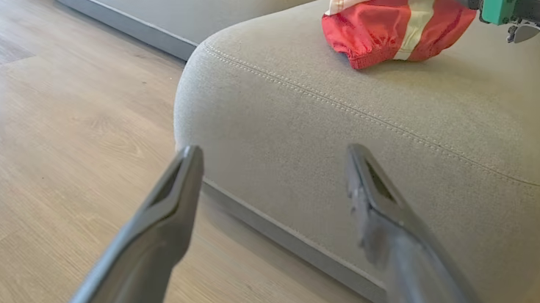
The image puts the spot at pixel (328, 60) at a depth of 0.49 metres.
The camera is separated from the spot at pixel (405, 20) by 0.45 metres.
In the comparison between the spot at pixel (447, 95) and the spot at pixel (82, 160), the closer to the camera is the spot at pixel (447, 95).
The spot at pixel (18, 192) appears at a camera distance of 0.70 metres.
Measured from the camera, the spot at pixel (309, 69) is 0.49 metres away.
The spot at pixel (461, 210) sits 0.41 metres from the camera.
